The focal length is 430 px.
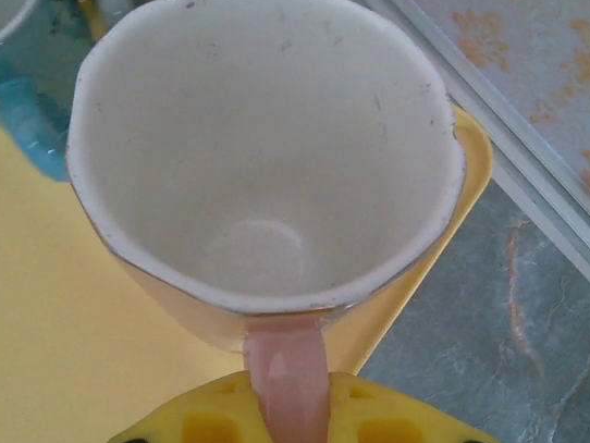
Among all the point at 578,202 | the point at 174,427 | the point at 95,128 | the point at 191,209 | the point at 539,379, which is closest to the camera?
the point at 174,427

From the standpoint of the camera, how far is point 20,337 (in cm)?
23.3

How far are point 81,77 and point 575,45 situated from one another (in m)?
0.288

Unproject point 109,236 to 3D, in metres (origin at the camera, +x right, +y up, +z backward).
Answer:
(-0.032, -0.003, -0.075)

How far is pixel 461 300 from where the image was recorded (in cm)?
24.5

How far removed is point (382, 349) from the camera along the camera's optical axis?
0.237 metres

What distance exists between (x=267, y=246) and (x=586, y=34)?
0.236 meters

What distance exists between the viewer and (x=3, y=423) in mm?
222

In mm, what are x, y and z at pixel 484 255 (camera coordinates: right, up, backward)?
(115, -20, -253)

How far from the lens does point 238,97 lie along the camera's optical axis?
0.418ft

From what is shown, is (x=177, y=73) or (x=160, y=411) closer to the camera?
(x=160, y=411)

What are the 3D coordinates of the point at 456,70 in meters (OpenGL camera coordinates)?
(0.129, 0.120, -0.338)

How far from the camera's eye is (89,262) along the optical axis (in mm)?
243

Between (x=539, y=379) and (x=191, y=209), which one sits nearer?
(x=191, y=209)

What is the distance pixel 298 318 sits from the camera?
0.077 metres

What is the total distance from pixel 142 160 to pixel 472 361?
0.211 metres

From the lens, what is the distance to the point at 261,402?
0.074m

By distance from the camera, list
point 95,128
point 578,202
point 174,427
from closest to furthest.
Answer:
point 174,427 → point 95,128 → point 578,202

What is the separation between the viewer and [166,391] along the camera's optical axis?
22.7cm

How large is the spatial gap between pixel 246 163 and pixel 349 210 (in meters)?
0.040

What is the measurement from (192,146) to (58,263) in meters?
0.158

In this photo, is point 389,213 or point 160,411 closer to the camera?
point 160,411

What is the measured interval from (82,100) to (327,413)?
0.076 meters
